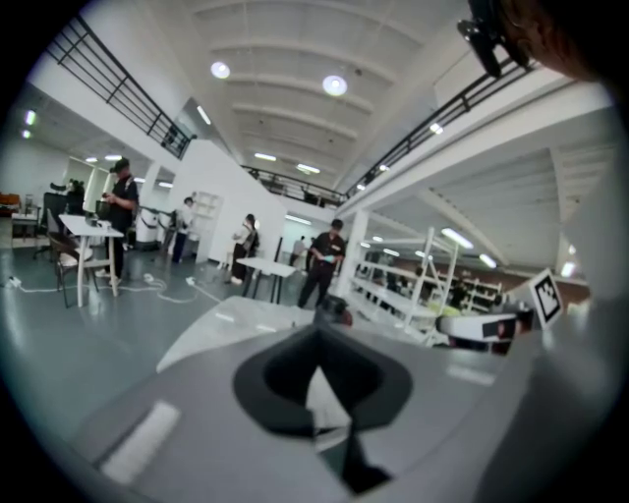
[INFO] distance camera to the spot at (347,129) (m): 5.09
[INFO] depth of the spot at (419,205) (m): 2.75
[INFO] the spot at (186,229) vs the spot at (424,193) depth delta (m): 0.72
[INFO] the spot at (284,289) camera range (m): 3.58
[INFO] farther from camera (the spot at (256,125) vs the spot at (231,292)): spot at (256,125)
